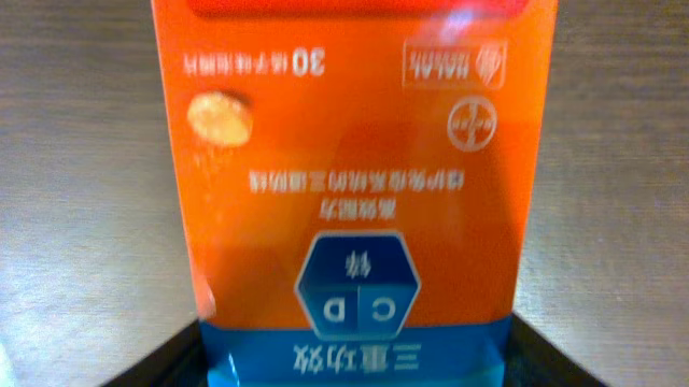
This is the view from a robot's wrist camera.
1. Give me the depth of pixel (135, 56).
Somewhere near 0.135 m.
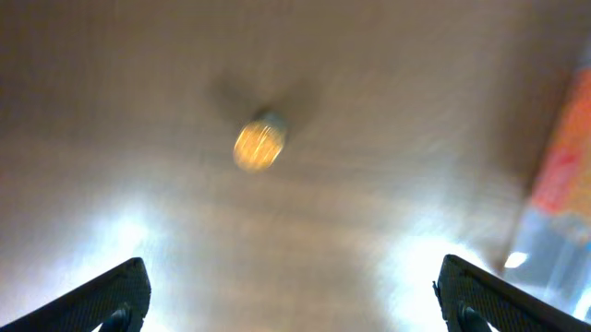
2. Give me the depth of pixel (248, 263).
Somewhere near 0.370 m.
